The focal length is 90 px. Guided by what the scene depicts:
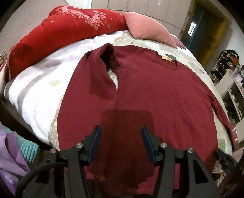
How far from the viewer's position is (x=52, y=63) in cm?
24.2

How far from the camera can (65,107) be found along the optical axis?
0.491 ft

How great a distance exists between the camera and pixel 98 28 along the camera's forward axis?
373mm

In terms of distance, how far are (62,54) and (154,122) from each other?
1.303 feet

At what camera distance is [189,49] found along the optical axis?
6.896 ft

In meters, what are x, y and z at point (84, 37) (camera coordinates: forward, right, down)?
(0.348, -0.181, -0.313)

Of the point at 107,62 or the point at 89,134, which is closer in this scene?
the point at 89,134

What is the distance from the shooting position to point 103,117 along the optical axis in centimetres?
15.3

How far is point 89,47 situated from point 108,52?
202 millimetres

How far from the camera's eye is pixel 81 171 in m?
0.048

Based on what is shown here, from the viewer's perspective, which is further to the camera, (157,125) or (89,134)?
(157,125)

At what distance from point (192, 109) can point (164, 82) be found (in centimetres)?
11.7

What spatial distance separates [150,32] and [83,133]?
2.139ft

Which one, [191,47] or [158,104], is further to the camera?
[191,47]

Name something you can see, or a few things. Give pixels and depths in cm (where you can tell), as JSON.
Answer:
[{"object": "red quilted cover", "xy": [61, 33], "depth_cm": 23.3}, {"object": "pink pillow", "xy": [149, 26], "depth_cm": 45.0}, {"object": "white blanket", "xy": [38, 91]}]

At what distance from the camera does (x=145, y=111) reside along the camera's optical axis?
18.0 cm

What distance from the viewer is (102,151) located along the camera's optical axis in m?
0.127

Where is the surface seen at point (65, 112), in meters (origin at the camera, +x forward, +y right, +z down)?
(0.145, -0.099, 0.017)
